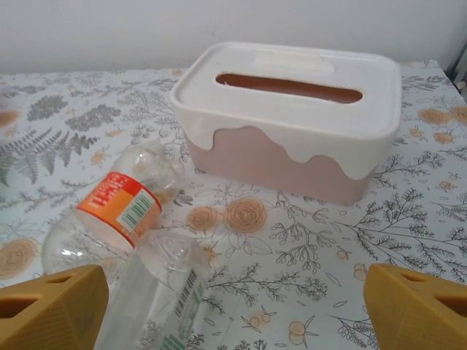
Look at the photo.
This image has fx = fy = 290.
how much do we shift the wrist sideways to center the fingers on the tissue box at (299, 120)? My estimate is 4.9 cm to the right.
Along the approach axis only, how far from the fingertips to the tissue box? 14.6 cm ahead.
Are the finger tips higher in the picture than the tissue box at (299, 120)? No.
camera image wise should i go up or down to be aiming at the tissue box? Move up in the image.
